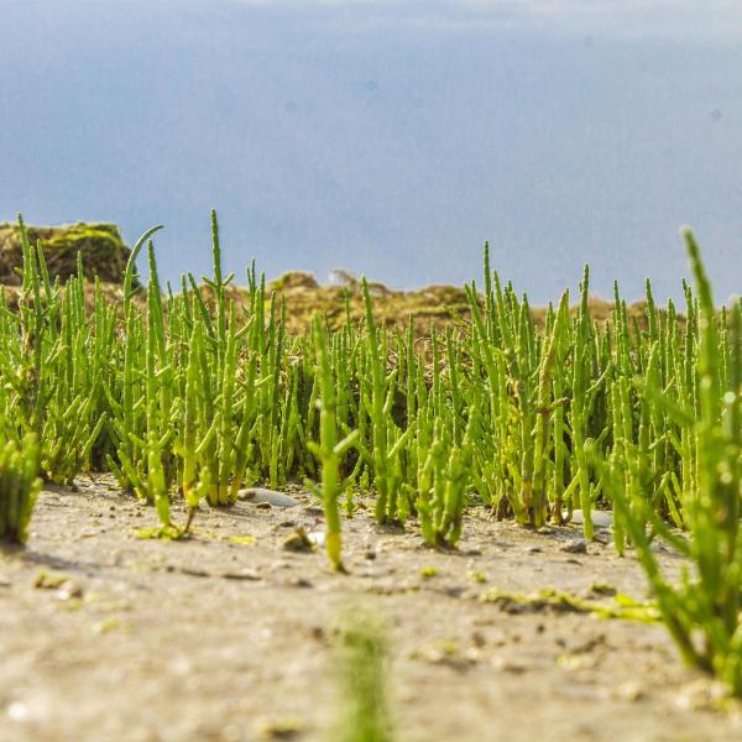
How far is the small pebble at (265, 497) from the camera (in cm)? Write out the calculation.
Edge pixels: (238, 493), (300, 503)
Physical size ~ 3.4 cm
Apparent size = sqrt((300 - 238)**2 + (503 - 493)**2) = 63 px
Focal length ~ 4960 px
Depth = focal length * physical size / apparent size = 4960 * 3.4 / 63 = 267.7 cm
